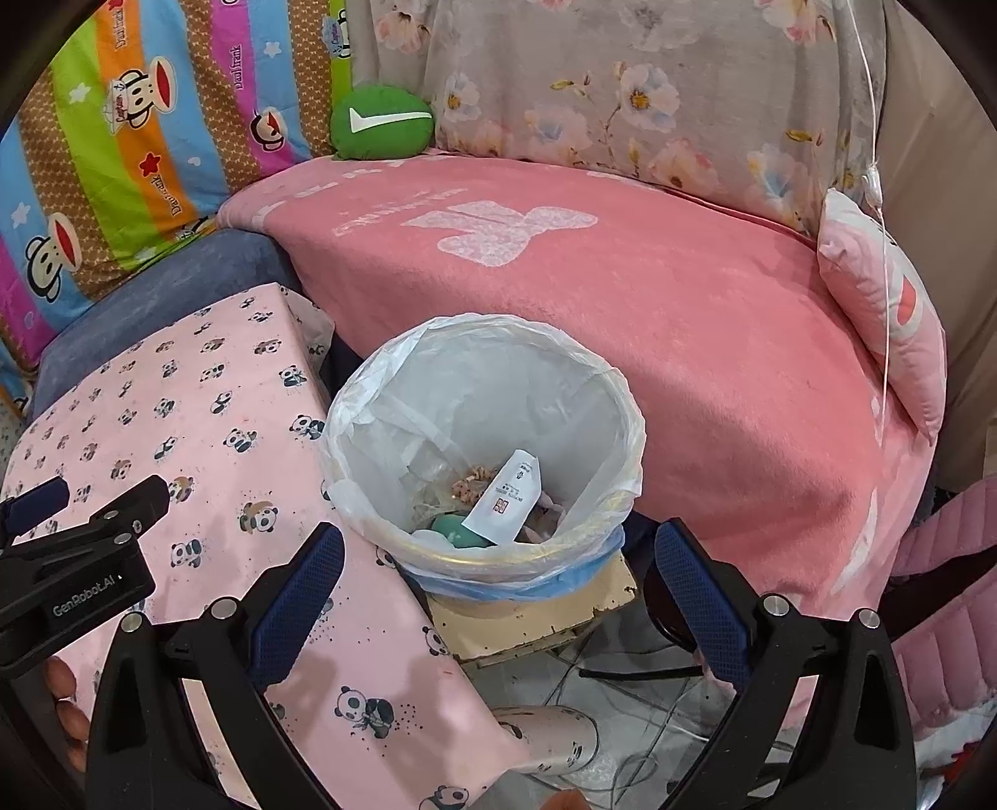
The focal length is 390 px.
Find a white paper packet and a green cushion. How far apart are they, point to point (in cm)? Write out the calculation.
White paper packet: at (508, 501), depth ≈ 42.1 cm
Green cushion: at (382, 122), depth ≈ 92.7 cm
Gap in the image plane ≈ 111.5 cm
Depth gap = 92.7 - 42.1 = 50.6 cm
Straight-line distance = sqrt(gap in the image plane^2 + depth gap^2) = sqrt(111.5^2 + 50.6^2) = 122.4 cm
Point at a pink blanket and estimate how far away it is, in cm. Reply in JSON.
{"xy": [623, 299], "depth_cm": 38.7}
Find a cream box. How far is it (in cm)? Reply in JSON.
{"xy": [535, 616], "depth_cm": 42.9}
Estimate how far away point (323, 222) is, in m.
0.559
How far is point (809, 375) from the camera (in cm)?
31.7
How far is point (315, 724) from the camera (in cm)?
14.9
